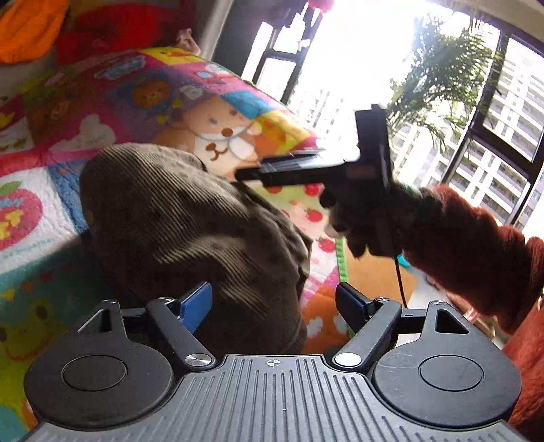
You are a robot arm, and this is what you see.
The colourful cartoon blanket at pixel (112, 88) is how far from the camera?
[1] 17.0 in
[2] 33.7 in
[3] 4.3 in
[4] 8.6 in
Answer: 1
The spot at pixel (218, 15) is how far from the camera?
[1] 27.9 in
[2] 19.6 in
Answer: 1
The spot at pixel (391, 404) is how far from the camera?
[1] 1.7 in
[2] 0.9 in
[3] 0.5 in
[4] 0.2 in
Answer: 1
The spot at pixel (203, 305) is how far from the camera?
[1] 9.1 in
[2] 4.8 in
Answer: 2
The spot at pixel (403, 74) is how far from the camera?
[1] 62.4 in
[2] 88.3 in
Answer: 1
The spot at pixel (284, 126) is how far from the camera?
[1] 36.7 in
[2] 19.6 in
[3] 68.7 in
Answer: 2
